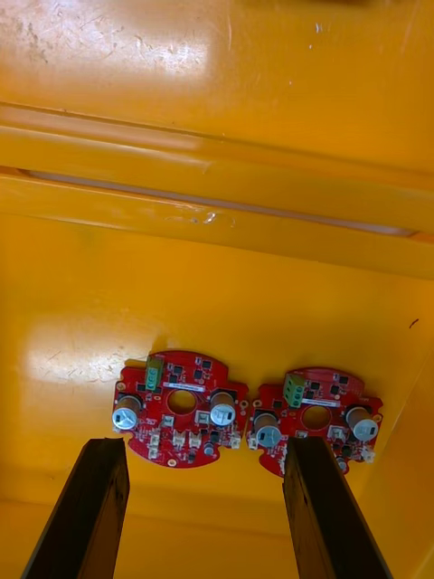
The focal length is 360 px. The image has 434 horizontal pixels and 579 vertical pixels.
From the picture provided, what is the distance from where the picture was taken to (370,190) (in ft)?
0.422

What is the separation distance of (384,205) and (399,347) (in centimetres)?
13.3

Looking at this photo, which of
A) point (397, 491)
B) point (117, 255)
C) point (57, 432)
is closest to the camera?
point (117, 255)

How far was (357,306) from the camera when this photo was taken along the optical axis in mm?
217

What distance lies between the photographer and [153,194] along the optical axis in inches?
5.28

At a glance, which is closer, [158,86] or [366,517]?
[158,86]

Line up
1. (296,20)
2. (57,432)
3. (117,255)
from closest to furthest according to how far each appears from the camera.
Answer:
1. (296,20)
2. (117,255)
3. (57,432)

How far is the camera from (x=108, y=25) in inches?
6.57

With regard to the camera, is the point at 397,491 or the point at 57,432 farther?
the point at 57,432

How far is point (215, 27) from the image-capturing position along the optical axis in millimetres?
165

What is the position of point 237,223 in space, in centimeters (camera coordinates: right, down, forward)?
(1.1, -2.2, 13.5)

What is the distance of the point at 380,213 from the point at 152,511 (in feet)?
0.985

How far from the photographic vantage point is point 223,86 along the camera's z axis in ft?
0.573

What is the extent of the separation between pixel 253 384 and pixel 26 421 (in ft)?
0.564

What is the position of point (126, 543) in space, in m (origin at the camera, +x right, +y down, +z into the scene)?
(-0.068, 0.218, 0.292)

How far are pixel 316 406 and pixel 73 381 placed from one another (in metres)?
0.169

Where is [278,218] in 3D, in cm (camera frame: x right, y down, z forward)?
(2.7, -2.3, 13.4)

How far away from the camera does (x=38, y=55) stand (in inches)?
6.80

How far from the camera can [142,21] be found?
0.543ft

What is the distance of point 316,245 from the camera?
0.452 feet

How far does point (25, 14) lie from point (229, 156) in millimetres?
129

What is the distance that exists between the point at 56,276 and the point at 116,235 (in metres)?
0.047

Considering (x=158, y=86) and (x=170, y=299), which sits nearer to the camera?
(x=158, y=86)
